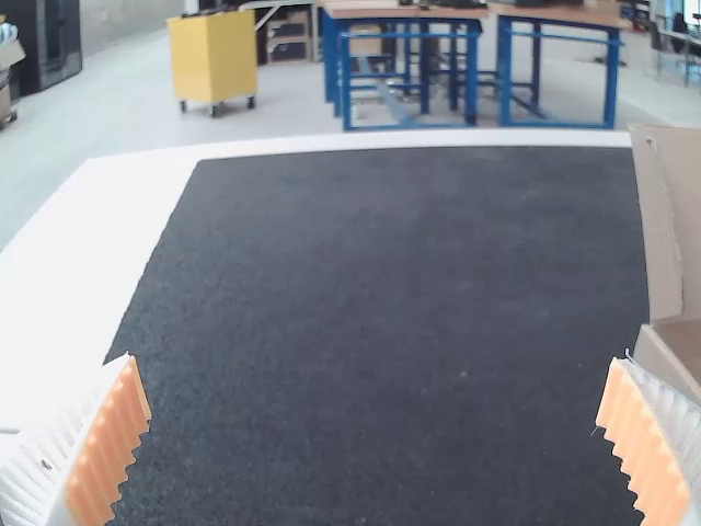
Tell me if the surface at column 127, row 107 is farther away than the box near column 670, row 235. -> yep
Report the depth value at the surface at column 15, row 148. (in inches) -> 162.7 inches
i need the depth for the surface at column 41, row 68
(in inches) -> 223.8 inches
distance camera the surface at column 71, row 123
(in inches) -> 185.3 inches
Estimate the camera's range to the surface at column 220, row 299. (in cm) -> 54.9 centimeters
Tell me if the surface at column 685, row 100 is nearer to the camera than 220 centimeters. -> nope
